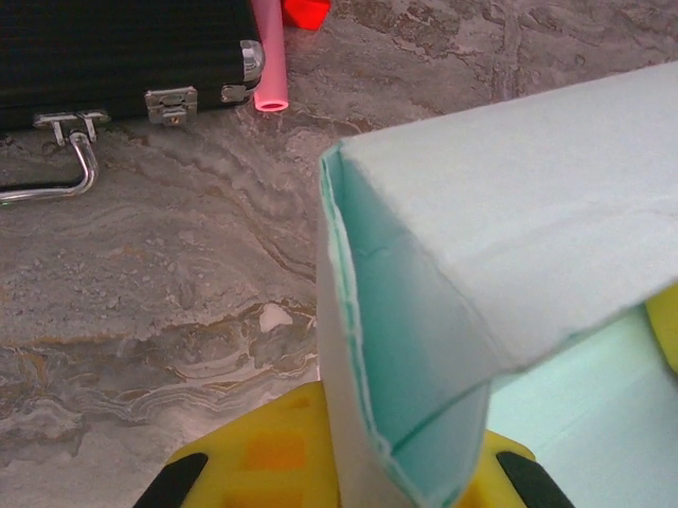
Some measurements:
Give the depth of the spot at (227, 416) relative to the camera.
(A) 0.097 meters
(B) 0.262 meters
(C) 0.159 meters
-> (B)
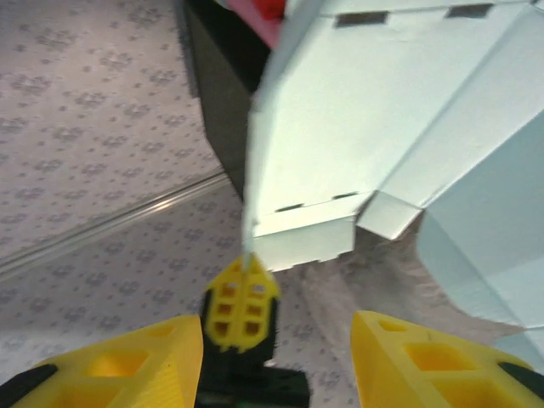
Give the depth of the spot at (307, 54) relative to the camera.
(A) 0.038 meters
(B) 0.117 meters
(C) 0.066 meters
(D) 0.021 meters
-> (B)
